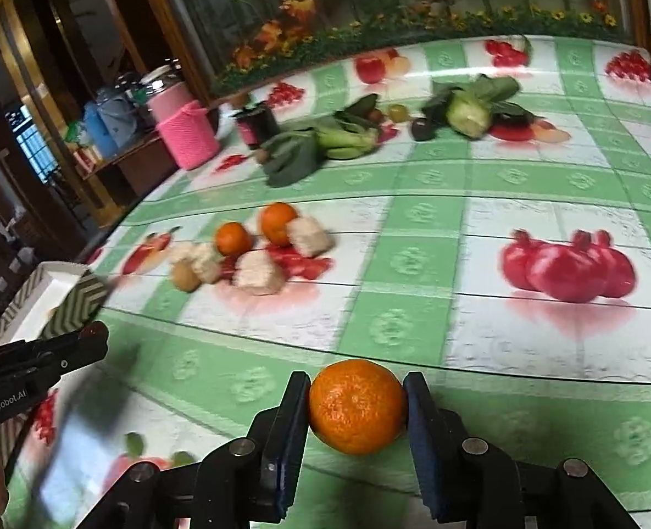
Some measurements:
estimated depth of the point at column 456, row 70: 41.2 centimetres
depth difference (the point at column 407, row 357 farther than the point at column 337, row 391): 5.5 centimetres
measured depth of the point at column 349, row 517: 10.7 centimetres
